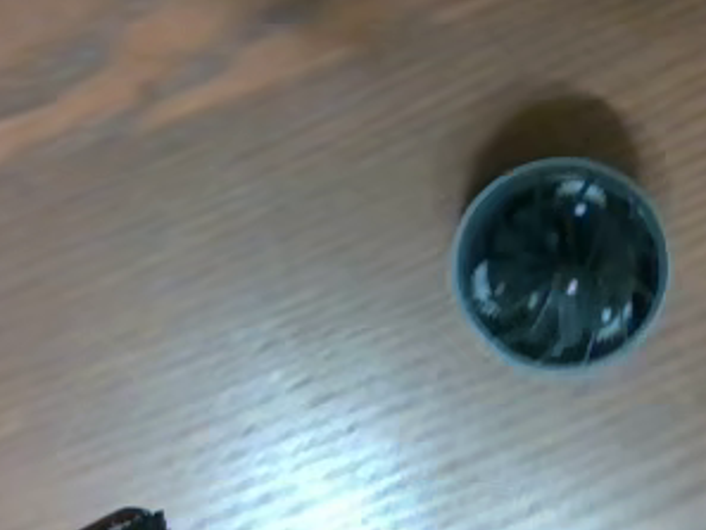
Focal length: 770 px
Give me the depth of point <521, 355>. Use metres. Around 0.183 metres.
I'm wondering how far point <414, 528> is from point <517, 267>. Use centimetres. Around 8.8 centimetres.
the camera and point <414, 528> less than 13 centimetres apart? Nope.
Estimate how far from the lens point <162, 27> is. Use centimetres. Around 19.9 centimetres.
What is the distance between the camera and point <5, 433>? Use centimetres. Around 22.6 centimetres.
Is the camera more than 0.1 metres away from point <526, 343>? Yep.
